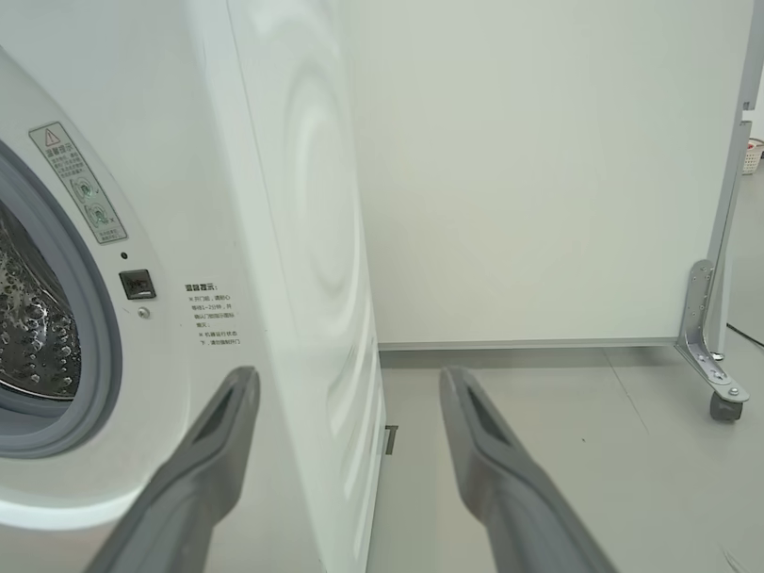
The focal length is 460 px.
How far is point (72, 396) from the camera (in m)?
0.491
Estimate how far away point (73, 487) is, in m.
0.436
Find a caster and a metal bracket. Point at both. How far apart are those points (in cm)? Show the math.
Caster: pixel (723, 408), depth ≈ 72.5 cm
Metal bracket: pixel (702, 276), depth ≈ 78.0 cm
Gap in the image plane ≈ 21.9 cm
Depth gap = 78.0 - 72.5 = 5.5 cm
Straight-line distance = sqrt(gap in the image plane^2 + depth gap^2) = sqrt(21.9^2 + 5.5^2) = 22.6 cm
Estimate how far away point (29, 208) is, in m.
0.296
